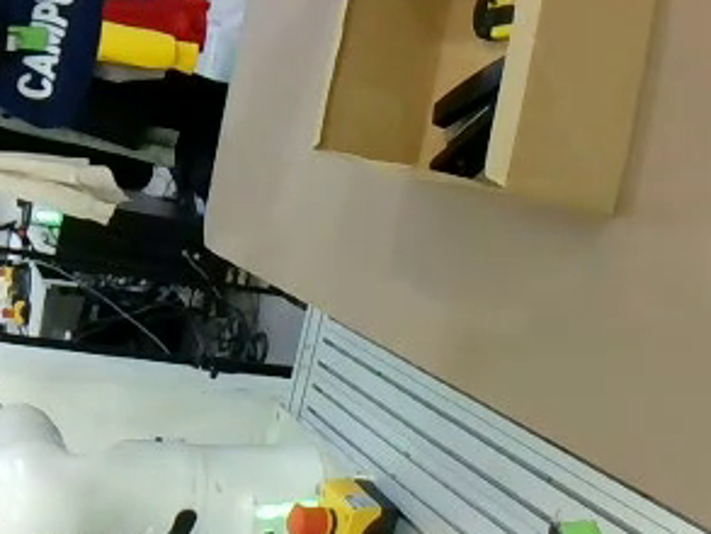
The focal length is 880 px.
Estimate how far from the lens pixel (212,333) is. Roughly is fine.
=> 344 centimeters
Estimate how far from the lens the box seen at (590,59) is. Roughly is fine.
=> 47 centimeters
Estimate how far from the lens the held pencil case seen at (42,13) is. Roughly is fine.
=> 77 centimeters
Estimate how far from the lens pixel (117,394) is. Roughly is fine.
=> 123 centimeters
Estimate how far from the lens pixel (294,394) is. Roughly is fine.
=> 112 centimeters
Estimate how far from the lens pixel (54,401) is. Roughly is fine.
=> 118 centimeters
